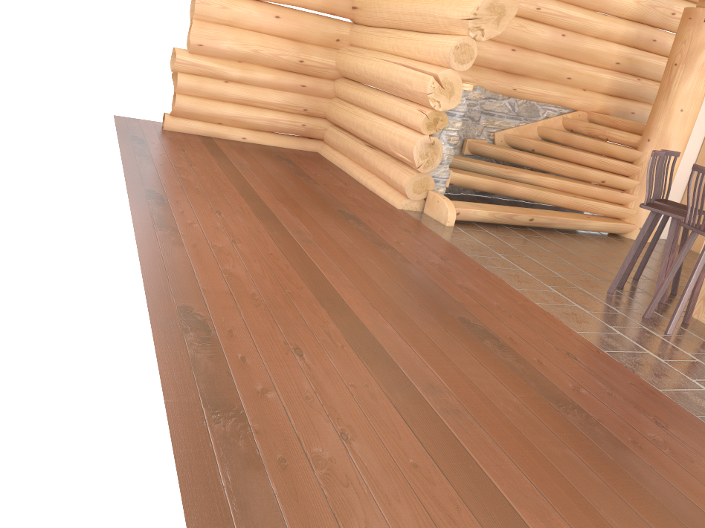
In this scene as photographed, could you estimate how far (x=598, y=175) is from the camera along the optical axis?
869cm

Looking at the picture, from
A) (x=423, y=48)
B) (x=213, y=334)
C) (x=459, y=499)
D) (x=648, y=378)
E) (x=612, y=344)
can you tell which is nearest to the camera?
(x=459, y=499)

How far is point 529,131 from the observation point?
9326mm

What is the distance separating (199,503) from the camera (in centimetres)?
238

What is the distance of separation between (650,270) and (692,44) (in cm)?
301

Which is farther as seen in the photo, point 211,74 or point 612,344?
point 211,74

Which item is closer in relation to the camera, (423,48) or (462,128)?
(423,48)

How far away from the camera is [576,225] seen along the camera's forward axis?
27.0 feet

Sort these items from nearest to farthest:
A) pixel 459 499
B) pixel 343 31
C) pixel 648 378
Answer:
pixel 459 499 < pixel 648 378 < pixel 343 31

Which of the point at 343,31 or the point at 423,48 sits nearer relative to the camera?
the point at 423,48

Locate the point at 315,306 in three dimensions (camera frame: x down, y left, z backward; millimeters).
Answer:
(280, 243, -4347)

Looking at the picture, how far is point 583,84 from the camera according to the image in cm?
923

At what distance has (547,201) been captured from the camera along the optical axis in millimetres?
8348

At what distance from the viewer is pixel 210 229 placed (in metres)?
5.47

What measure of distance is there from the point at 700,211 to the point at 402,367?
9.61 ft

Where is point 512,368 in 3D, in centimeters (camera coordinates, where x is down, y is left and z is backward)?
(64, -98, -404)

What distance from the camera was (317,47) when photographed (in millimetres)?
9714

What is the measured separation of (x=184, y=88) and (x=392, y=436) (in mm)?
7446

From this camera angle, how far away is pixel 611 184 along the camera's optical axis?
8730mm

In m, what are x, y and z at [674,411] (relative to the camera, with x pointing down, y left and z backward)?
(0.88, -1.92, -3.92)

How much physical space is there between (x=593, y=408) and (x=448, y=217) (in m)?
3.75

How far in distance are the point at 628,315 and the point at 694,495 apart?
2.64 metres

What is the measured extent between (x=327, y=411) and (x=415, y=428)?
1.41 feet
